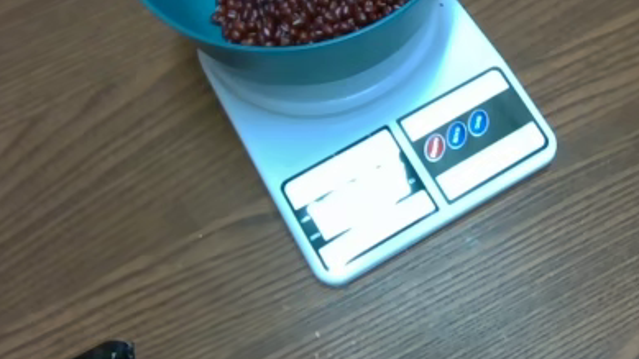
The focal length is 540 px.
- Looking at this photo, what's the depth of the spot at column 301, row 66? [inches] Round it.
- 10 inches.
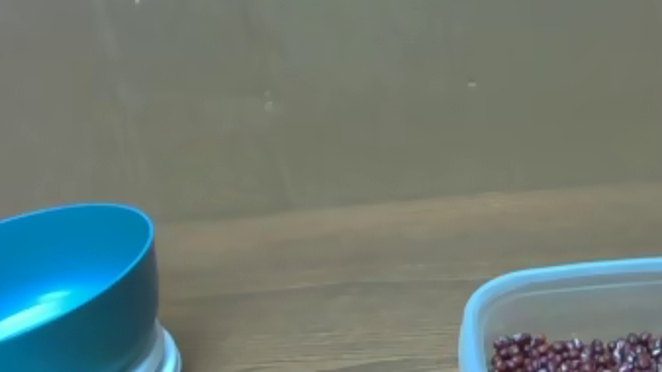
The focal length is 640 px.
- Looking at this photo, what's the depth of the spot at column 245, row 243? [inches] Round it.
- 24 inches.
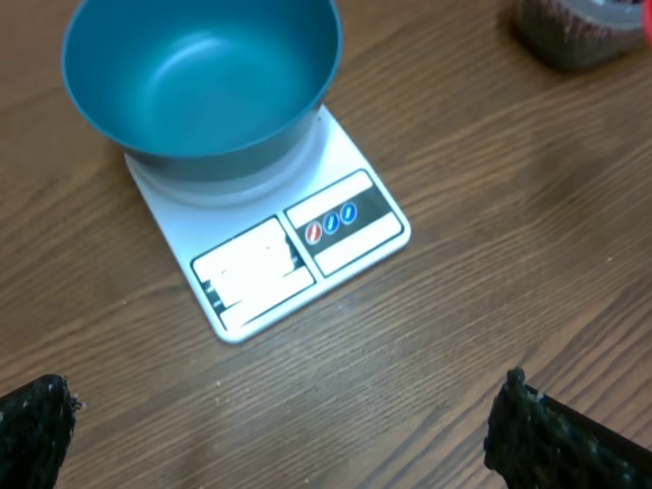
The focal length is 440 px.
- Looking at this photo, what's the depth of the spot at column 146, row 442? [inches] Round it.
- 10 inches.
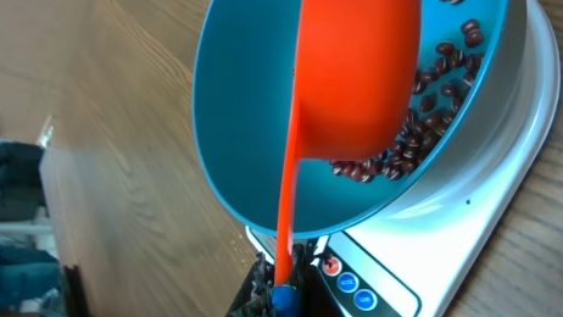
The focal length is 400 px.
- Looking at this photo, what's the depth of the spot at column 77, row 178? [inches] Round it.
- 27 inches.
